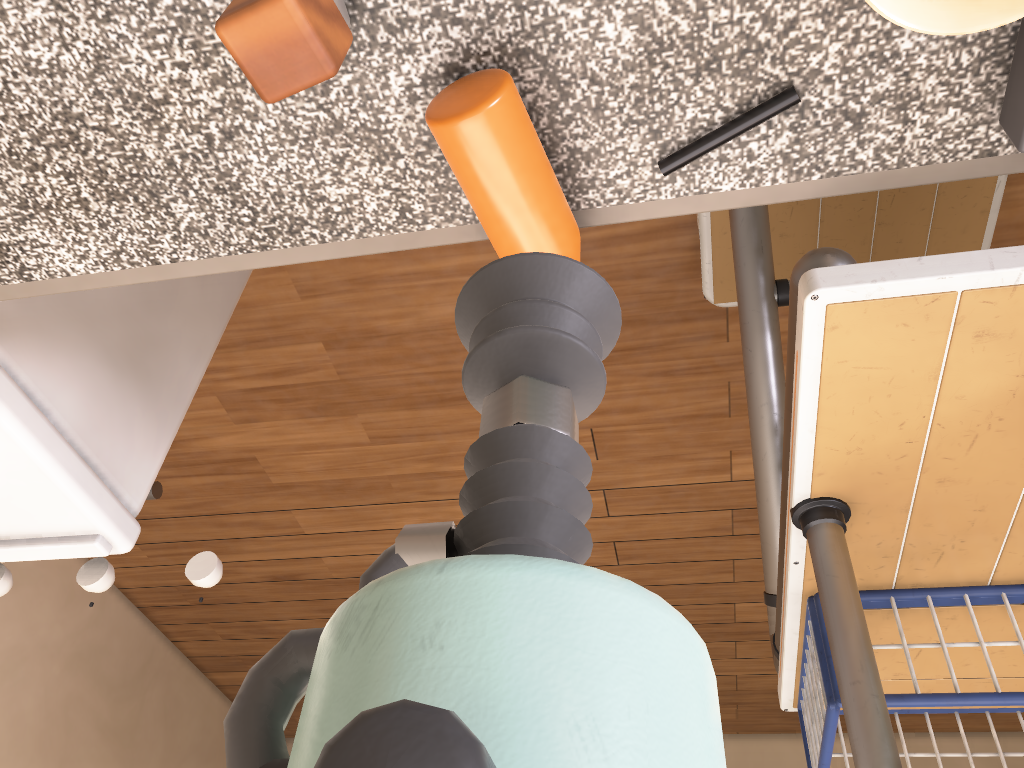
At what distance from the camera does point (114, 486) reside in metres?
1.079

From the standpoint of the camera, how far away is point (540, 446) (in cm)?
9.8

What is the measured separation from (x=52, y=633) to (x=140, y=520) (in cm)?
45.6

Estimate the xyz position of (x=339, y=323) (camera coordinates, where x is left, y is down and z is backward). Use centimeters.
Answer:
(40.5, -14.2, -195.3)

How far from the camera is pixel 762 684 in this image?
3116 mm

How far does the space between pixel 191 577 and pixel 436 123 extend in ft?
2.531

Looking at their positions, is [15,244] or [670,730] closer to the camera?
[670,730]

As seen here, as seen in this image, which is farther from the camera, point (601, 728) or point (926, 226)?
point (926, 226)

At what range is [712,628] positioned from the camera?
284.5 cm

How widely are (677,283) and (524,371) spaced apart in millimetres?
1739

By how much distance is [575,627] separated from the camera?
0.221 ft

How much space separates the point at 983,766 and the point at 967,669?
9.386ft

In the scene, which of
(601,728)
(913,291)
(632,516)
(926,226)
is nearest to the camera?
(601,728)

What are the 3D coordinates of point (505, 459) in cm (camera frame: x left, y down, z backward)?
(0.1, 0.9, -9.9)

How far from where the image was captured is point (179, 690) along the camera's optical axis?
3237mm

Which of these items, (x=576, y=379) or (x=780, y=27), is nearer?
(x=576, y=379)

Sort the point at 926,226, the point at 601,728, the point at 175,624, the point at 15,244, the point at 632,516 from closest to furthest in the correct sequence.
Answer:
the point at 601,728 < the point at 15,244 < the point at 926,226 < the point at 632,516 < the point at 175,624

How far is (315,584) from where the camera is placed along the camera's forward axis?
2.823 metres

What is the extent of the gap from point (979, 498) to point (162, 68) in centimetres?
73.6

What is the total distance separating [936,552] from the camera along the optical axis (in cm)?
78.6

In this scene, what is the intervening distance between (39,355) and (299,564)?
1.884m

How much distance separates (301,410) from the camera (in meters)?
2.185

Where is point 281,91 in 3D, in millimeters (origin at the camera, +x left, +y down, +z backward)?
(131, -166, -471)
